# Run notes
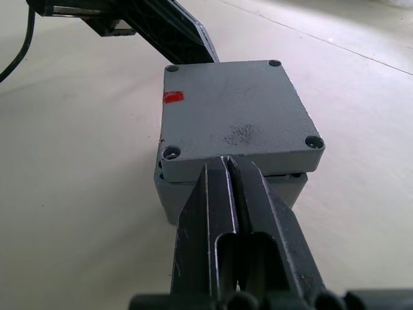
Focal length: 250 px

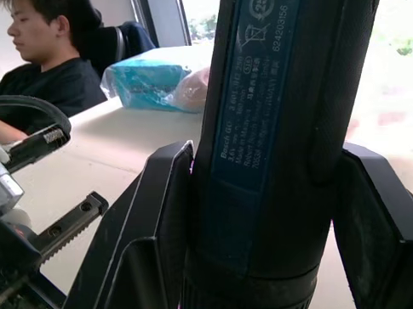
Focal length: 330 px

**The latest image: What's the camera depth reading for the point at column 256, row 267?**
about 8.0 centimeters

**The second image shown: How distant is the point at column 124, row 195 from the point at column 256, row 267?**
about 3.5 centimeters

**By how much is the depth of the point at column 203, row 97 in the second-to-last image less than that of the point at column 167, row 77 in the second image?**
34.3 centimeters

